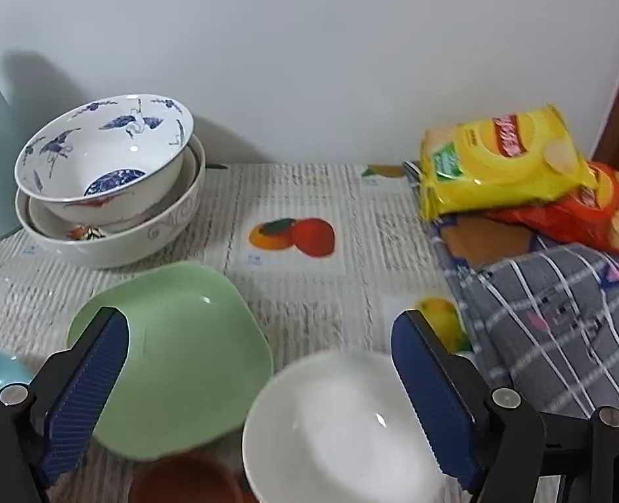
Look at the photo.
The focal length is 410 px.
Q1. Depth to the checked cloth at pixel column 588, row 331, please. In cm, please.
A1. 28.7

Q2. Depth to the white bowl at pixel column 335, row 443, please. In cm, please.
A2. 26.2

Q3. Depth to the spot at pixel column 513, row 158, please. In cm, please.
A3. 35.0

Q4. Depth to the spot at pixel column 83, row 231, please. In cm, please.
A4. 32.2

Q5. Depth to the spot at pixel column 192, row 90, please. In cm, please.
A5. 40.5

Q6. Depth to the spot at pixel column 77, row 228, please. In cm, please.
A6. 32.7

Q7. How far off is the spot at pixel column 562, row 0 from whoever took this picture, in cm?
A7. 34.4

